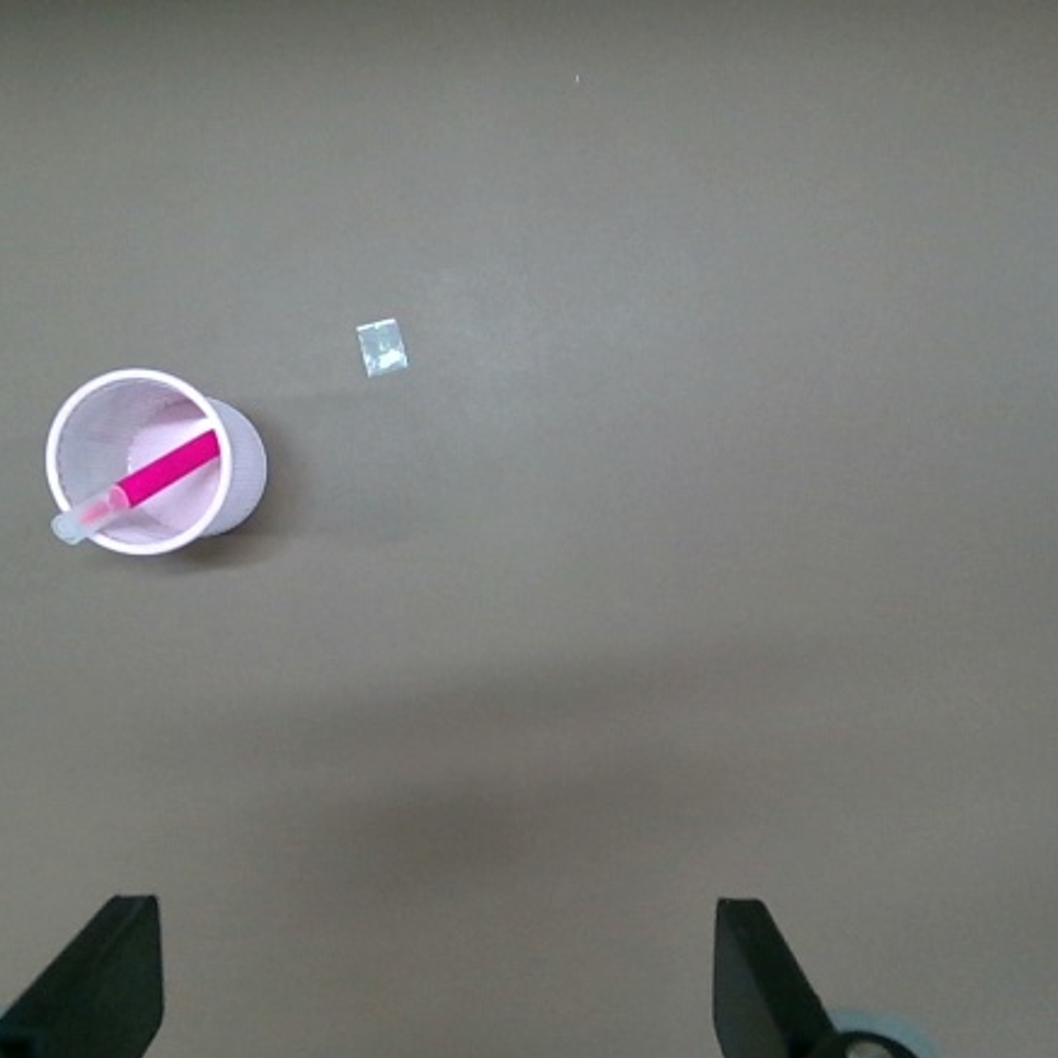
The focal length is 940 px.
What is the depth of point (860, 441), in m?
0.552
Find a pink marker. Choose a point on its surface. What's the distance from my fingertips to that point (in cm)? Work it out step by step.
Where the fingertips would meet: at (442, 919), depth ≈ 16.4 cm
Pink marker: at (88, 516), depth ≈ 44.9 cm
Ahead = object depth - fingertip depth = 44.9 - 16.4 = 28.5 cm
Right of the fingertips ≈ -18.8 cm
Down from the fingertips ≈ -8.5 cm
Distance = √(ahead² + right² + down²) = √(28.5² + (-18.8)² + (-8.5)²) = 35.2 cm
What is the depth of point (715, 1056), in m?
0.595
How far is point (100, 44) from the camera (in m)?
0.515
